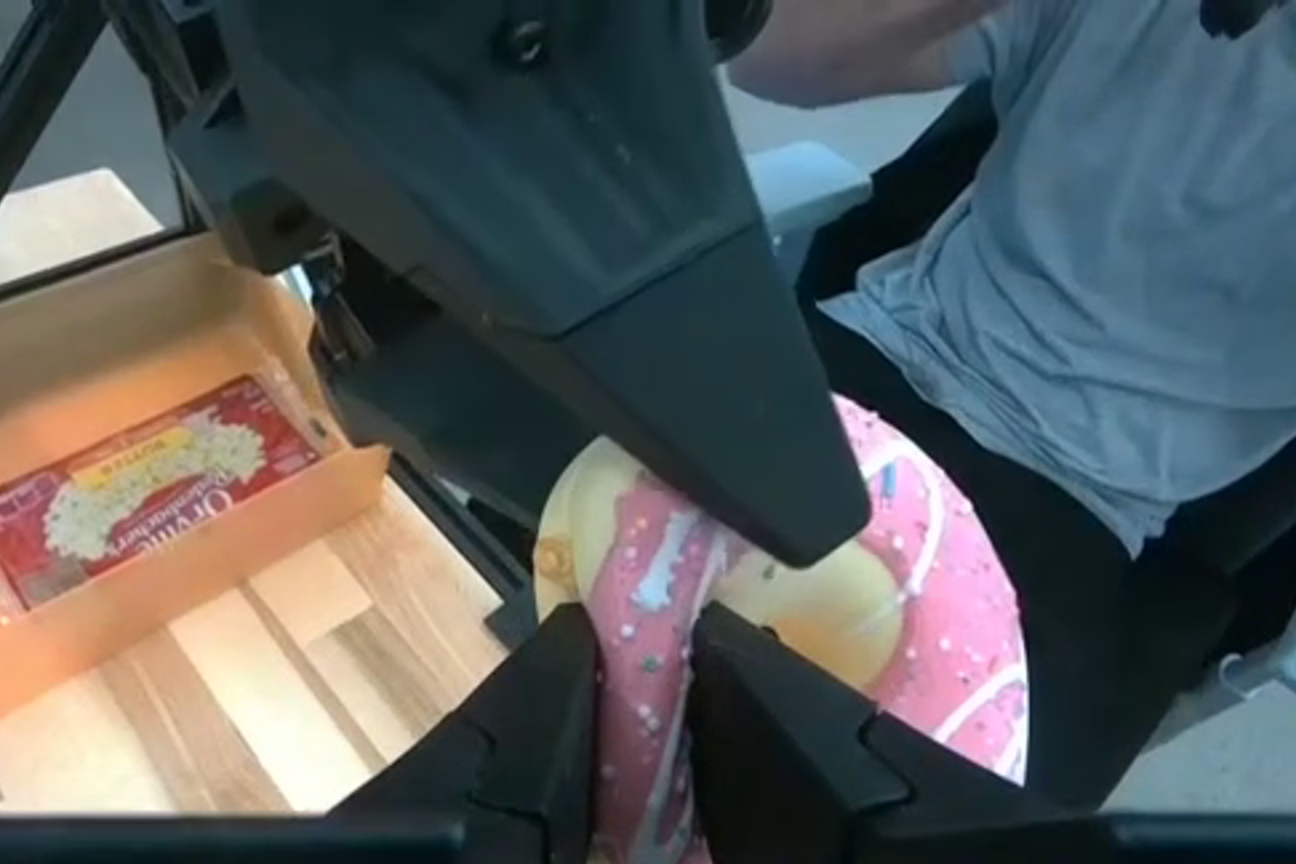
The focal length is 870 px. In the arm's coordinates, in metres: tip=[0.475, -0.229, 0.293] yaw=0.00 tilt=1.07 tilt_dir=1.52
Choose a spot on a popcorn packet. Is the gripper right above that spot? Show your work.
Popcorn packet: at (134, 481)
Spot straight below the gripper: (645, 639)
Gap right in the picture ≈ -0.214 m
Gap up in the picture ≈ 0.242 m
Picture right, in the arm's axes = (cos(yaw), sin(yaw)) = (cos(0.00), sin(0.00)) = (1.000, 0.000)
Picture up, in the arm's axes = (-sin(yaw), cos(yaw)) = (0.000, 1.000)
Move = gap right × picture right + gap up × picture up = -0.214 × (1.000, 0.000) + 0.242 × (0.000, 1.000) = (-0.214, 0.242) m
Target = tip + move = (0.475, -0.229) + (-0.214, 0.242) = (0.261, 0.013) m
Distance to move = √((-0.214)² + 0.242²) = 0.323 m
Lined up (within 0.02 m)? 0.323 ≥ 0.02, so no
